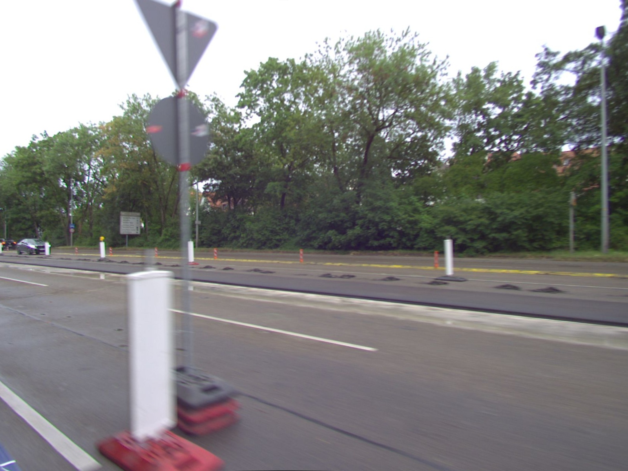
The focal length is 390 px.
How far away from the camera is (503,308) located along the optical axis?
26.2 feet

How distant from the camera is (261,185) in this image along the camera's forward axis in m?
39.0

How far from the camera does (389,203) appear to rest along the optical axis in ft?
86.2

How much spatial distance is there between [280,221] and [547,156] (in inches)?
762

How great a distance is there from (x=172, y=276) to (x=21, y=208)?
2647 inches

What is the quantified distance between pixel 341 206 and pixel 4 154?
72.0 m

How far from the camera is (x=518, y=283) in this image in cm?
1176

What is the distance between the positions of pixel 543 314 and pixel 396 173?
97.2 ft

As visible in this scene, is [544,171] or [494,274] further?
[544,171]

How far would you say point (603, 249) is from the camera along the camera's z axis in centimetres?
2066

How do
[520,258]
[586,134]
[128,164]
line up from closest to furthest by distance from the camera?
[520,258] → [586,134] → [128,164]

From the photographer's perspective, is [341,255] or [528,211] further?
[341,255]

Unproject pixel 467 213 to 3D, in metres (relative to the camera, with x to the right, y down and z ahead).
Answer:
(8.80, -1.22, 23.31)

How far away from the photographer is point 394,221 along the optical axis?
25638 millimetres

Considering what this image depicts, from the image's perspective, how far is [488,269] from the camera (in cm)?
1655

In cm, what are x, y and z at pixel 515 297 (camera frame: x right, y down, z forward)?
(452, 135, 919)

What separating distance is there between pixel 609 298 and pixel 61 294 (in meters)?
13.1

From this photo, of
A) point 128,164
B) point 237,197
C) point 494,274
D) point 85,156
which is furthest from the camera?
point 85,156

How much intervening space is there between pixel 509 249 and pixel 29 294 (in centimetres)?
2212

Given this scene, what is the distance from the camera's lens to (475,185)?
26.2m

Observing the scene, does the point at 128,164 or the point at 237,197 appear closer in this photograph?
the point at 237,197

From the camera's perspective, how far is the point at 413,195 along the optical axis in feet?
95.8

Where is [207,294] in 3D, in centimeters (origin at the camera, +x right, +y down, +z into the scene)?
(-274, 148, 990)
